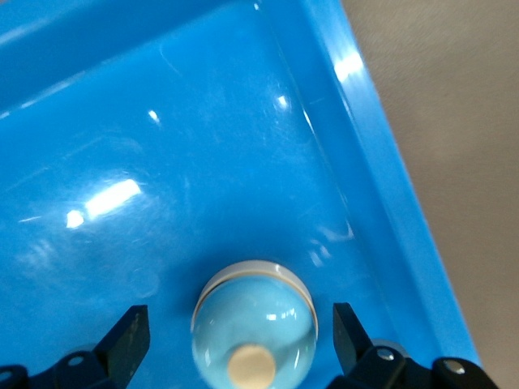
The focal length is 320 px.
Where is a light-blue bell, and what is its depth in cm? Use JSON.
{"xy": [254, 324], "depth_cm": 13.3}
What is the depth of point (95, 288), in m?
0.17
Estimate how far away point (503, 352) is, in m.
0.18
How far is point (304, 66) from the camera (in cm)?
14.1
